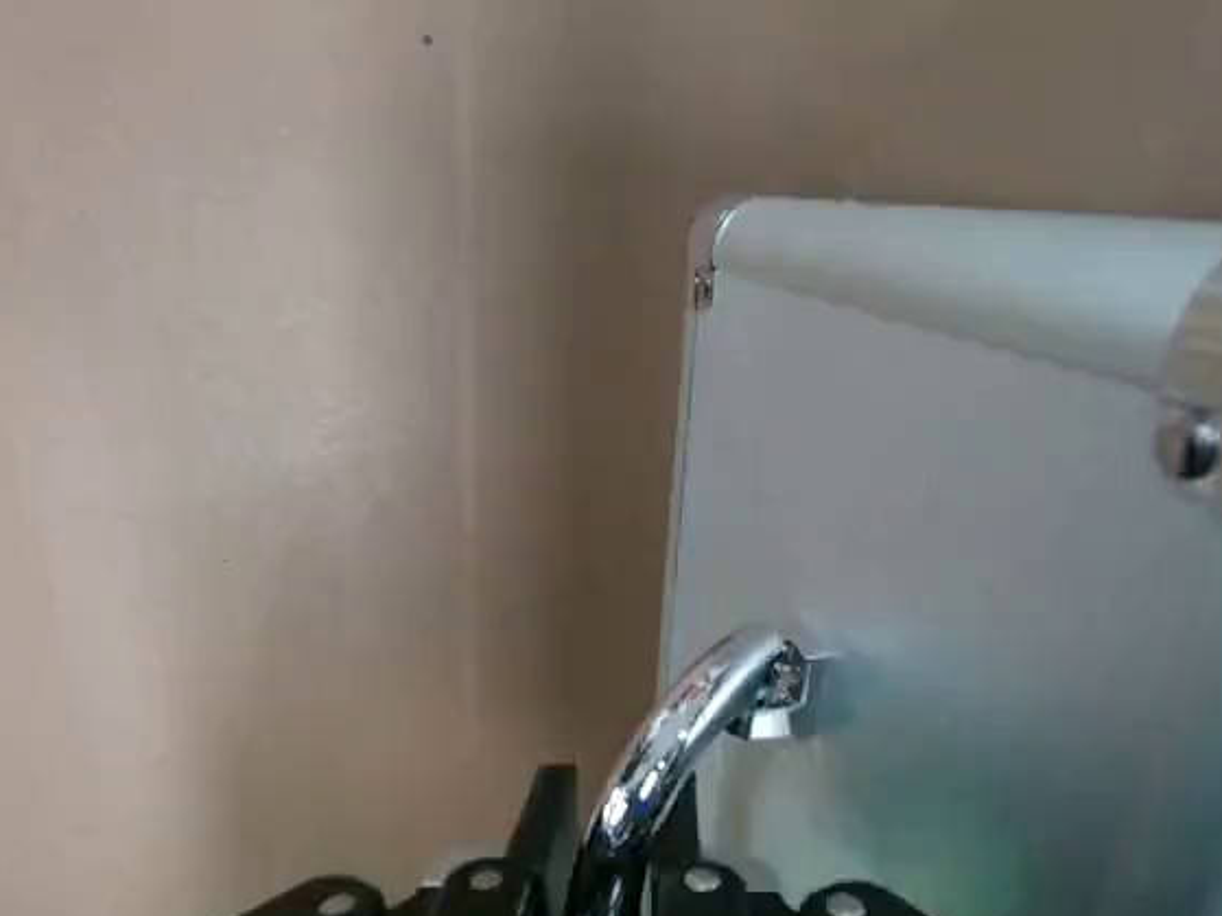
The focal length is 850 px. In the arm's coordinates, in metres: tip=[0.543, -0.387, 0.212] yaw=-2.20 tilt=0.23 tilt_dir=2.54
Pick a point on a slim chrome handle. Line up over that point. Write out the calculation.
Slim chrome handle: at (665, 768)
Spot straight below the gripper: (619, 811)
Error right in the picture: about 0.009 m
Error up in the picture: about 0.015 m
Picture right, in the arm's axes = (cos(yaw), sin(yaw)) = (cos(-2.20), sin(-2.20)) = (-0.589, -0.808)
Picture up, in the arm's axes = (-sin(yaw), cos(yaw)) = (0.808, -0.589)
Move = error right * picture right + error up * picture up = 0.009 * (-0.589, -0.808) + 0.015 * (0.808, -0.589) = (0.007, -0.016) m
New position = tip + move = (0.543, -0.387) + (0.007, -0.016) = (0.550, -0.403) m
Distance to move = sqrt(0.007^2 + (-0.016)^2) = 0.017 m
Lined up before moving (within 0.02 m)? 0.017 < 0.02, so yes
